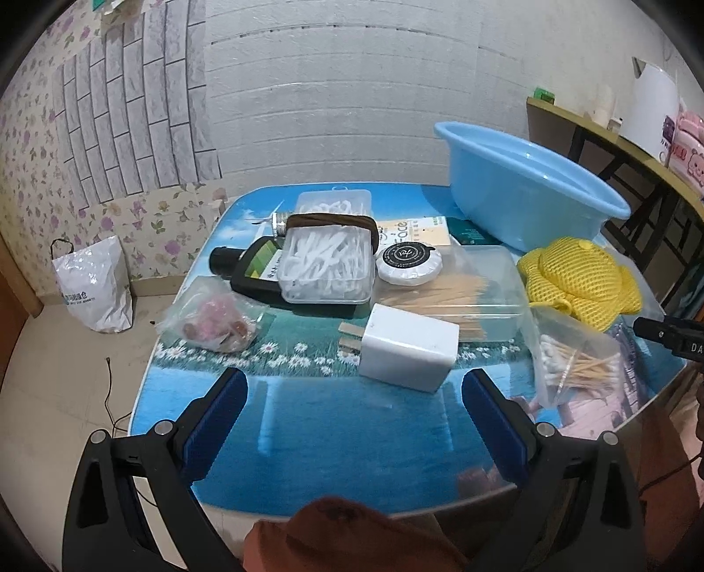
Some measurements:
(1) To pick up the round soap, how wide is it across?
Solution: 38 millimetres
(2) Camera distance of the white charger block?
Solution: 118 millimetres
(3) At what distance from the camera does the round soap appear?
Solution: 152 millimetres
(4) Find the true width of the white charger block.
Solution: 44 millimetres
